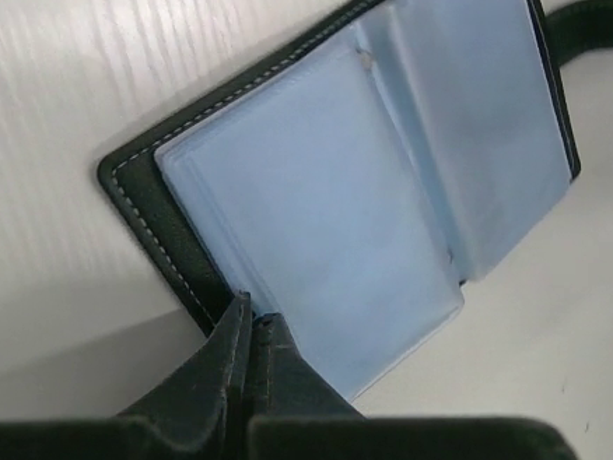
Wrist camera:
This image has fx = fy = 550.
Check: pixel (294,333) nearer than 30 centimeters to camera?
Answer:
Yes.
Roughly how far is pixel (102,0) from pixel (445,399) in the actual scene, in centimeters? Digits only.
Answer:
17.3
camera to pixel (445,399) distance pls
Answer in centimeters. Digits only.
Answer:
20.6
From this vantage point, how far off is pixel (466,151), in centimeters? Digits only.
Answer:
17.8
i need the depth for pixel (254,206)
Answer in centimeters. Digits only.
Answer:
14.1
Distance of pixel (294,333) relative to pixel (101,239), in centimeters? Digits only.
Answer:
5.8
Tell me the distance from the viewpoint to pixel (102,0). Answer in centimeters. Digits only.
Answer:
12.3
